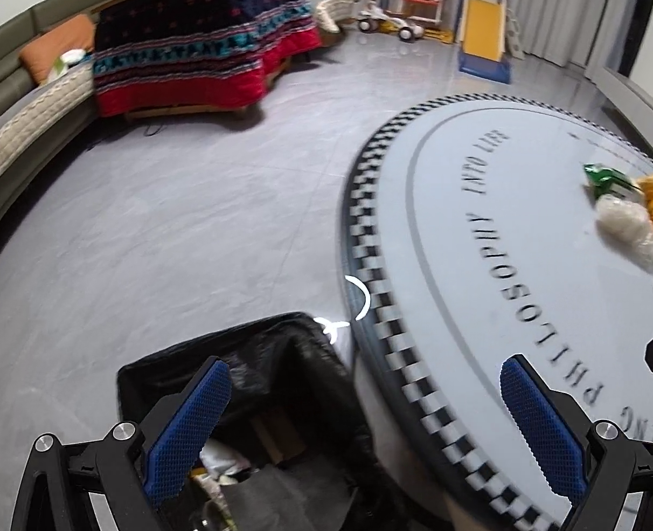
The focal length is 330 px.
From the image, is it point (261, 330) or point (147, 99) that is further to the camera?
point (147, 99)

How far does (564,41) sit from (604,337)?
12.555 feet

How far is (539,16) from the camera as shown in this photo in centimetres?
214.1

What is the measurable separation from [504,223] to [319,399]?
0.995 ft

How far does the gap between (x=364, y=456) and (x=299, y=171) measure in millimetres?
870

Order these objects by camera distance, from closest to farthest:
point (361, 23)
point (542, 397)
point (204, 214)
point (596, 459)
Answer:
point (596, 459) < point (542, 397) < point (204, 214) < point (361, 23)

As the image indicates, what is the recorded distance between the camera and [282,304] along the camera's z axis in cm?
73.5

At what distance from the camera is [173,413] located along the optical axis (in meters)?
0.079

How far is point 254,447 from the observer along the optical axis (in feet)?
1.671

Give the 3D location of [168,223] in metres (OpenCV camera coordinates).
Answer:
(-0.476, -0.126, 0.914)

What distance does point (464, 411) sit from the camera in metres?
0.188

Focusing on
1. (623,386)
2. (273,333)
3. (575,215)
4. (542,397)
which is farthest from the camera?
(273,333)

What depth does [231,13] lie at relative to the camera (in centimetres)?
89.5

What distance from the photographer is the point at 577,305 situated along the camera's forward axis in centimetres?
23.2

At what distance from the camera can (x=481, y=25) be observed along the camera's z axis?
6.268 ft

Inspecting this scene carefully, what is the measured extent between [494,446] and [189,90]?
1.479 metres

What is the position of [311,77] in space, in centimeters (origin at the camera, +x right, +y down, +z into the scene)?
(-10.9, -100.8, 159.6)

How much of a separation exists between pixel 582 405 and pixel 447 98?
48.9 centimetres

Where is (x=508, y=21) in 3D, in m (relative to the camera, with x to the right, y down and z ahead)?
(1.533, -2.238, 2.056)

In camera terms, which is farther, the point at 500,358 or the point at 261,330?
the point at 261,330

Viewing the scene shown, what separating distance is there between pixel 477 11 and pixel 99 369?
3.121 meters

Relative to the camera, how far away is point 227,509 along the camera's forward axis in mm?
409
